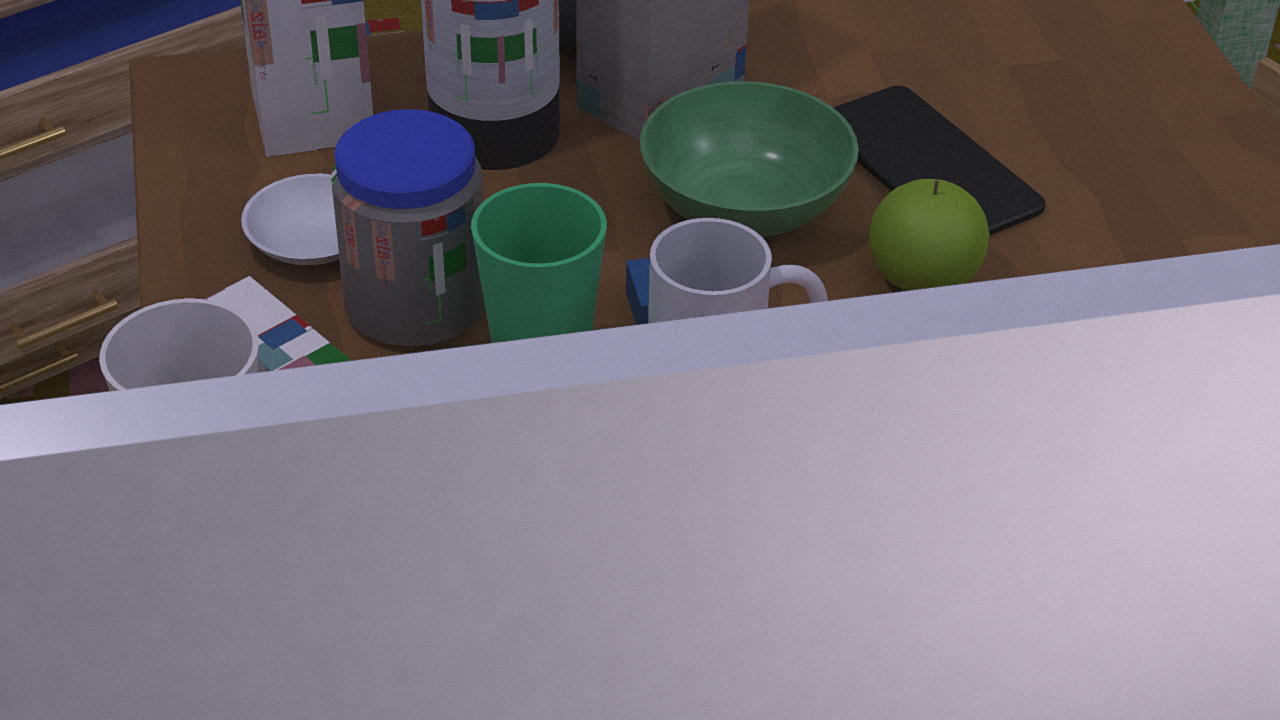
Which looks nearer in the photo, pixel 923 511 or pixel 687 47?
pixel 923 511

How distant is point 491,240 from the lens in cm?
116.4

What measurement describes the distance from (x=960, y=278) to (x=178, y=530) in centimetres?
78.4

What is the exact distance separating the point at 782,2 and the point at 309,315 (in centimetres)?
47.2

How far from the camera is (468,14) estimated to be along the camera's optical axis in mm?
1277

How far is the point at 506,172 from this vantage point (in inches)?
53.35

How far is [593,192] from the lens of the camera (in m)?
1.34

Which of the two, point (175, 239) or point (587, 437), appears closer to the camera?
point (587, 437)

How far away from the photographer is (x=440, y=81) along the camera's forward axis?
1325 mm

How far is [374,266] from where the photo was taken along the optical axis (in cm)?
118.1

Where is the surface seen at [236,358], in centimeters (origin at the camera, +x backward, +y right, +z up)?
(-111.3, -21.9, 0.1)

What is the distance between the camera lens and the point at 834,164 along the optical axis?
132.5cm

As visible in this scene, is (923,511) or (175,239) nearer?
(923,511)

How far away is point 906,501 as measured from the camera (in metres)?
0.58

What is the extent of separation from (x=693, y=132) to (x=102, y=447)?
2.896 feet

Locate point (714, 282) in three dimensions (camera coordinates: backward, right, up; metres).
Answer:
(-1.173, 0.043, 0.044)

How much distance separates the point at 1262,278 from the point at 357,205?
0.69m
